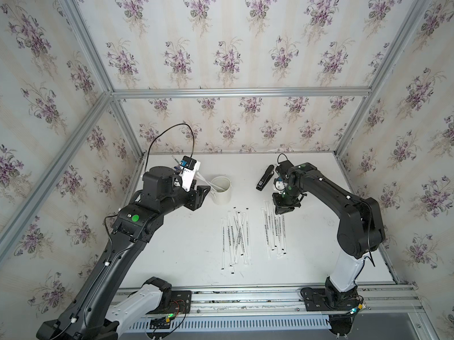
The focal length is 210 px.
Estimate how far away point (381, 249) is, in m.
0.92
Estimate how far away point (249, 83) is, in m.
0.97
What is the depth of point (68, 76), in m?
0.74
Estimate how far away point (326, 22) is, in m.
0.80
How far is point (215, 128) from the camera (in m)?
1.15
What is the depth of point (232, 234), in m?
0.91
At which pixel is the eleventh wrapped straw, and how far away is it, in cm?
(247, 218), 95.7 cm
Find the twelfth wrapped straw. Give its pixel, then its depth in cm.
(228, 212), 98.6 cm
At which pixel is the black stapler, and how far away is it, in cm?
(267, 176), 108.7 cm
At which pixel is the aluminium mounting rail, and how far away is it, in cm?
(388, 302), 75.1 cm
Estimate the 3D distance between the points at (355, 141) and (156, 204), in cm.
110.7
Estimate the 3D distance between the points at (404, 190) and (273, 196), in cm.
53.2
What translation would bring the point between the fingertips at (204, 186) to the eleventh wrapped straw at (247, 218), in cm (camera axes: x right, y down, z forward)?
16.0, 16.5, 27.6
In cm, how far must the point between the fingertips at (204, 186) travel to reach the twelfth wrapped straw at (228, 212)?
34.4
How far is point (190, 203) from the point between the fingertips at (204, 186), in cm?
10.1
